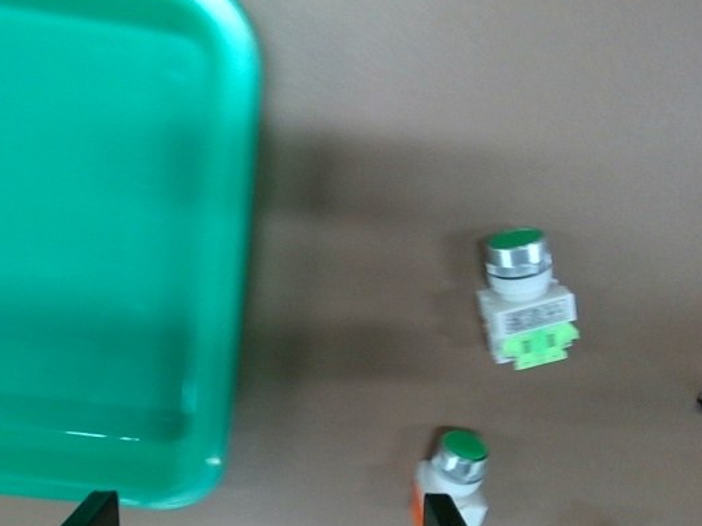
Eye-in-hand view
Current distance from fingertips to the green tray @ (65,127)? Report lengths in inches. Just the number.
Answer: 7.4
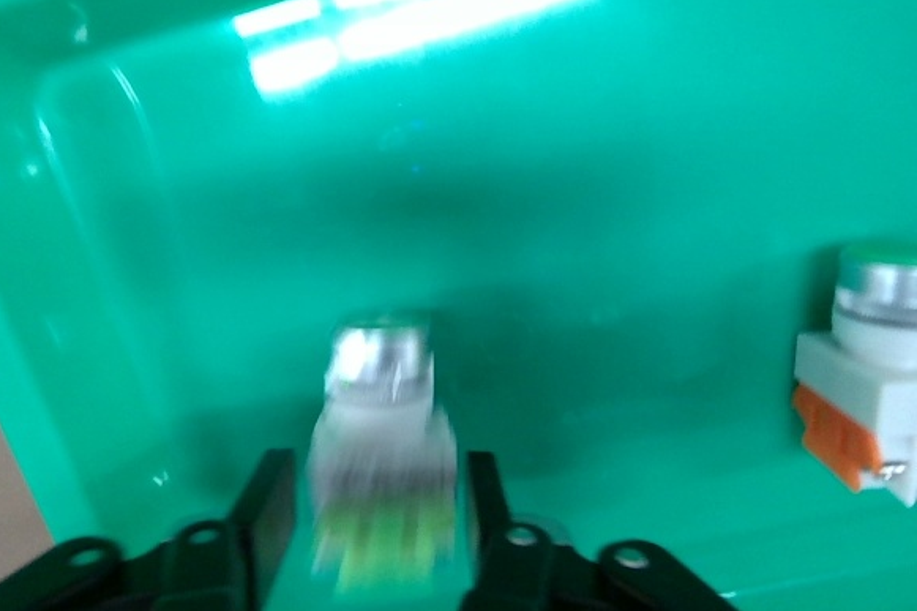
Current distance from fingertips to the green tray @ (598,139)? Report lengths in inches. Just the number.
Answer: 4.4
